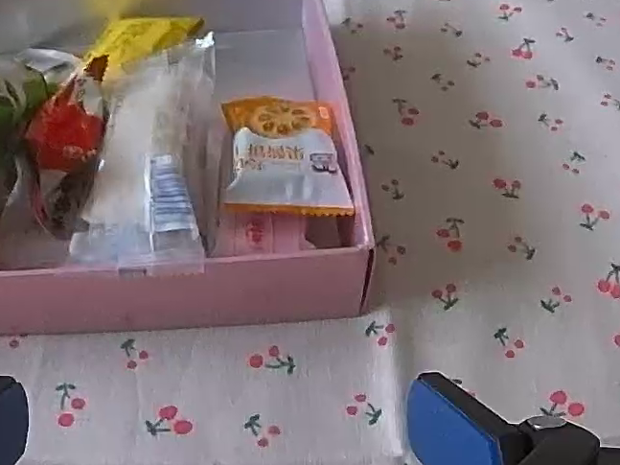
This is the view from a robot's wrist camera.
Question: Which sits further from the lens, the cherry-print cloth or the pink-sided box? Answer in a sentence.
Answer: My answer is the pink-sided box.

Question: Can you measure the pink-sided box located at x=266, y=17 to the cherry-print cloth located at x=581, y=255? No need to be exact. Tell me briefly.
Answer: About 215 mm.

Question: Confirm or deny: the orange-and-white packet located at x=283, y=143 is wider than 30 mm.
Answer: Yes

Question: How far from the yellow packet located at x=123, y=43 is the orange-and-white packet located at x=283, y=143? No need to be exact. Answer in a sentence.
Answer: It comes to 115 mm.

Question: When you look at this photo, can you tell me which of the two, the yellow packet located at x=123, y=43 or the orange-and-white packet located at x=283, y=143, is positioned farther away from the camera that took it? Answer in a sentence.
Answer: The farther one is the yellow packet.

